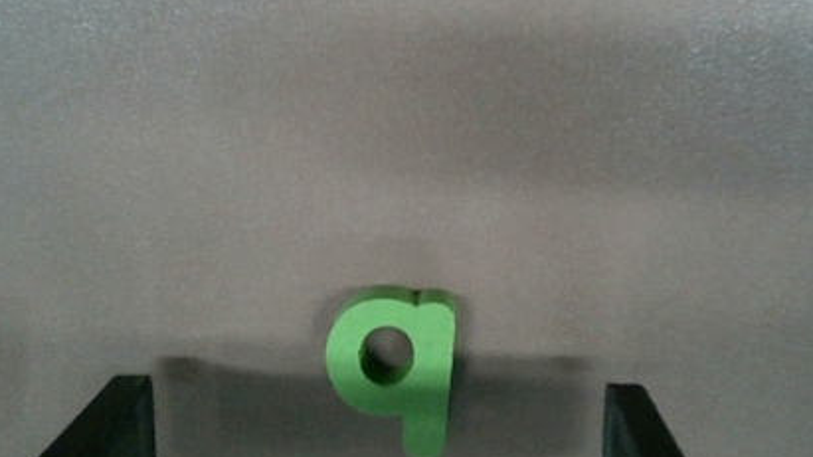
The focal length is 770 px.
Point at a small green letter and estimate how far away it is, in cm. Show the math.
Location: (414, 388)
Edge pixels: (326, 365), (450, 378)
Apparent size = sqrt((450 - 326)^2 + (378 - 365)^2) = 125 px
Real size: about 2.4 cm
Depth = focal length * real size / apparent size = 770 * 2.4 / 125 = 14.8 cm
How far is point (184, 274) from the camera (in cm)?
15.2
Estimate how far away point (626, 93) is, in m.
0.147
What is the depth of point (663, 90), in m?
0.147
